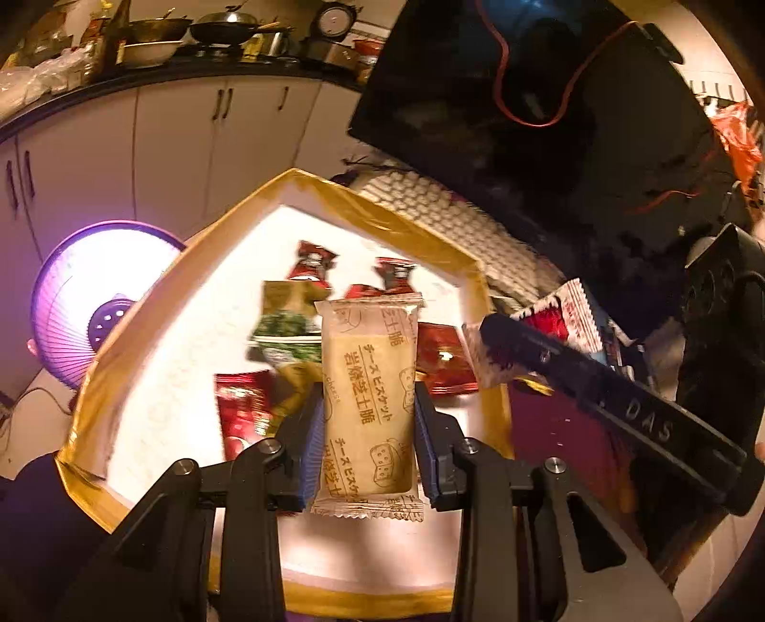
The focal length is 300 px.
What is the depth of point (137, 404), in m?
0.120
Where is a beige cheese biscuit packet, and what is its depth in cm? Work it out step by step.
Position in the image: (367, 335)
Opposite edges: (324, 405), (413, 406)
Size in pixels = √((413 − 324)² + (406 − 405)²) = 89 px
Real size ≈ 3.4 cm
Distance = focal length × real size ÷ size in pixels = 300 × 3.4 ÷ 89 = 11.5 cm
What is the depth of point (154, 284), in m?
0.127
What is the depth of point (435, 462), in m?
0.076
